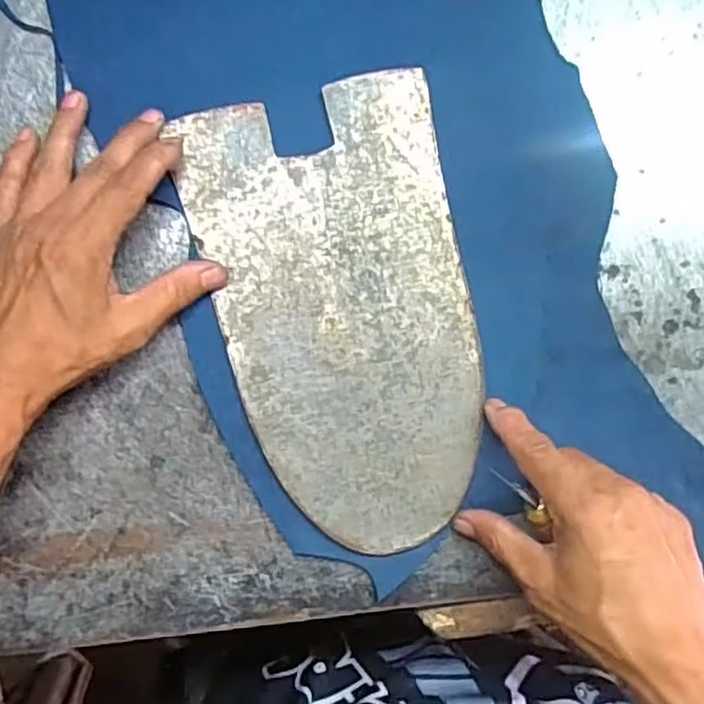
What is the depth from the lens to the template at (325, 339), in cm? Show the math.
Edges: (322, 88), (417, 545)
Actual size across the line of sight ≈ 26.5 cm
Size in the image = sqrt((417 - 322)^2 + (545 - 88)^2) = 467 px
Focal length ≈ 690 px
Depth = focal length * actual size / size in the image = 690 * 26.5 / 467 = 39.2 cm
